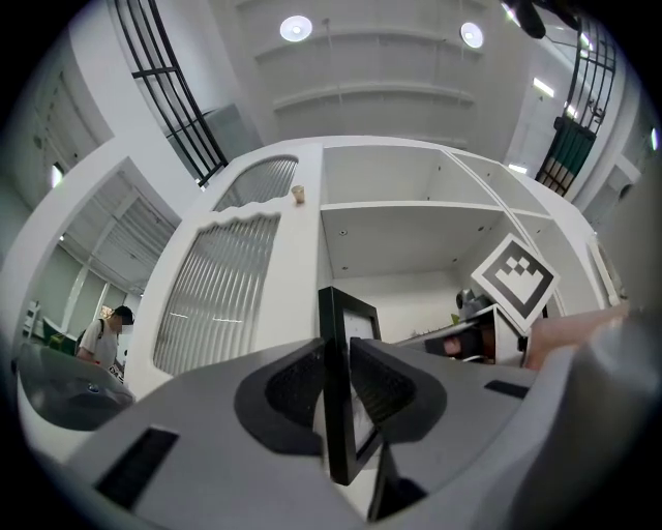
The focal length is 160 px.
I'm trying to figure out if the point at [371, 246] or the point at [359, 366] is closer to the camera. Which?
point at [359, 366]

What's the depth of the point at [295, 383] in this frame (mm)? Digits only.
67

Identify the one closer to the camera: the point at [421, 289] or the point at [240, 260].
point at [240, 260]

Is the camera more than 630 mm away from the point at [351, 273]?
Nope

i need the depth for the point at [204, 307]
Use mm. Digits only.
157

